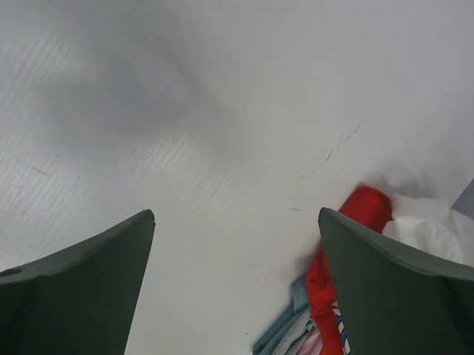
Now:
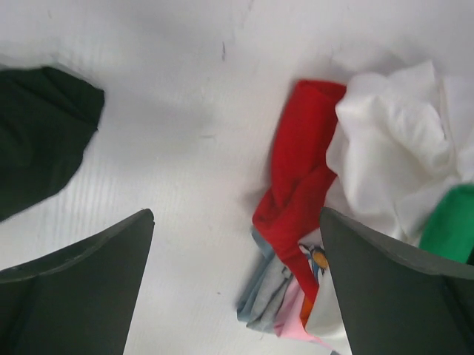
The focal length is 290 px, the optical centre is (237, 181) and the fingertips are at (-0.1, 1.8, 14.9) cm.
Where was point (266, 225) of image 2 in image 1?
[320, 287]
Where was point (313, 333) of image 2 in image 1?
out of view
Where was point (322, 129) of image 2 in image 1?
[370, 222]
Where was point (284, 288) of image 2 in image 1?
[303, 338]
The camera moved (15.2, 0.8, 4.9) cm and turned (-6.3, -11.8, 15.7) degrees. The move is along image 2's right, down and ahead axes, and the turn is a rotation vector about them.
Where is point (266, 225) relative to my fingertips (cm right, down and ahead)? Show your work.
Match in image 1: (320, 287)
Lens distortion: small
Without the rotation = (320, 287) rotated by (6.3, 11.8, -15.7) degrees = (409, 224)
Disparity in x = 409 - 266 = 143 px
Pixels from centre = 409 - 237 = 172 px
Depth = (focal length * move right - pixels from centre * move ahead) / disparity = (290 * 15.2 - 172 * 4.9) / 143 = (4408 - 842.8) / 143 = 3565.2 / 143 = 24.9 cm
Right of the camera = (x - centre x) * depth / focal length = (266 - 237) * 24.9 / 290 = 2.5 cm
Down from the camera = (y - centre y) * depth / focal length = (225 - 181) * 24.9 / 290 = 3.8 cm
From the fingertips = (right, down, depth) - fingertips = (2.5, 3.8, 24.9) - (-0.1, 1.8, 14.9) = (2.6, 2.0, 10.0) cm
Would the fingertips close on that exact spot? no
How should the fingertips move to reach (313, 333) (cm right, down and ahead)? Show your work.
Match in image 1: out of view, so can't triangulate
Depth by eye ≈ 20.2 cm
Right of the camera = (x - centre x) * depth / focal length = (313 - 237) * 20.2 / 290 = 5.3 cm
Down from the camera = (y - centre y) * depth / focal length = (333 - 181) * 20.2 / 290 = 10.6 cm
From the fingertips = (right, down, depth) - fingertips = (5.3, 10.6, 20.2) - (-0.1, 1.8, 14.9) = (5.4, 8.8, 5.3) cm
Would the fingertips close on that exact spot? no
